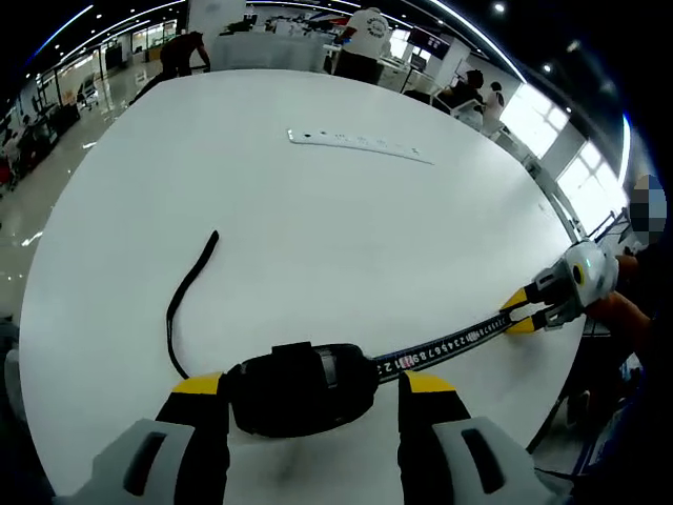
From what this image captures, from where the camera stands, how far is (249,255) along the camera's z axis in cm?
20.7

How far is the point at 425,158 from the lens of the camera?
392 millimetres

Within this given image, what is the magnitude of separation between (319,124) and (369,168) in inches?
5.81

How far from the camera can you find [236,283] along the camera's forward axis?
0.191m

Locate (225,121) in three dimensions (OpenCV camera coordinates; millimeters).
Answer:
(-180, -268, 318)

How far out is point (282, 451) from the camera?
131 mm

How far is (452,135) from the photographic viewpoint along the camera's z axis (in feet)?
1.865

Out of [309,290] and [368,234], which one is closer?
[309,290]

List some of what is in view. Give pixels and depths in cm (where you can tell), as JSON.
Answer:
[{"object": "thin black strap", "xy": [179, 296], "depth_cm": 17.0}, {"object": "case", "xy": [302, 387]}]

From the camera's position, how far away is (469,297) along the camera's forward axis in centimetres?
24.3

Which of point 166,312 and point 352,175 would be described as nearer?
point 166,312

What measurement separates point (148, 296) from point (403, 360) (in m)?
0.249

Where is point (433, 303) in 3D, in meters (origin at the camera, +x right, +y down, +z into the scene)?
(0.125, 0.041, 0.226)

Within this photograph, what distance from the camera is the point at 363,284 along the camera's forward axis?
219 mm

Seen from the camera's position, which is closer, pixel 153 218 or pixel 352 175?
pixel 153 218

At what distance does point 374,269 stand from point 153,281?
22.8cm

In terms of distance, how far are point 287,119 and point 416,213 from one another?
292 millimetres

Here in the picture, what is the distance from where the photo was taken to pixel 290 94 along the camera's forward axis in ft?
1.409
